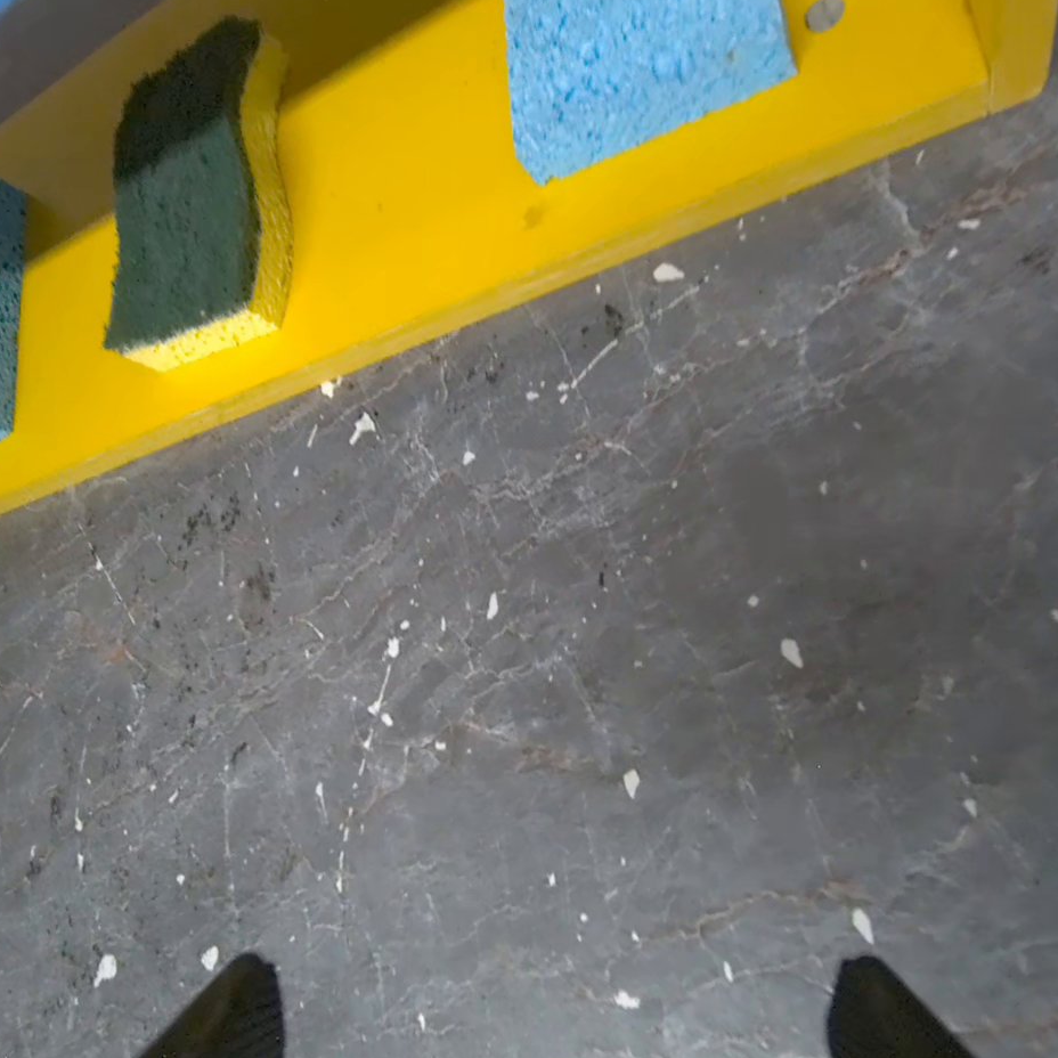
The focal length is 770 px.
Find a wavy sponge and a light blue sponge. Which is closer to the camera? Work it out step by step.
Wavy sponge: pixel (205, 220), depth ≈ 26.3 cm
Light blue sponge: pixel (645, 21), depth ≈ 20.5 cm
Comparison: 20.5 < 26.3
Closer to the camera: light blue sponge
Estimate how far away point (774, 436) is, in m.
0.195
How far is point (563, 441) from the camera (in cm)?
22.3
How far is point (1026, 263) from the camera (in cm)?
17.6
